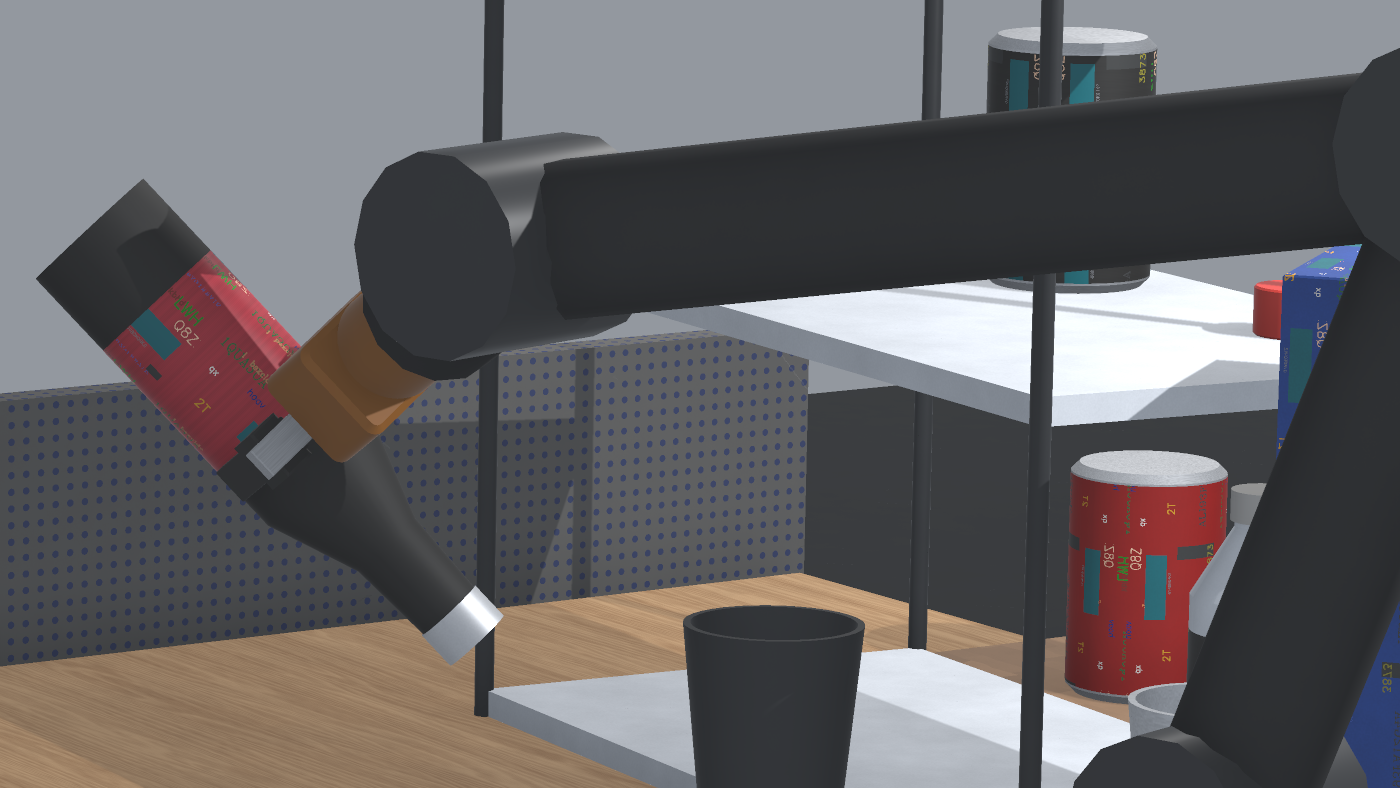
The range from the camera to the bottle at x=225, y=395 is 8.6 feet.
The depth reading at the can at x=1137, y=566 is 10.0 feet.
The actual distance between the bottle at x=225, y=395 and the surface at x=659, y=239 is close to 0.9 feet.
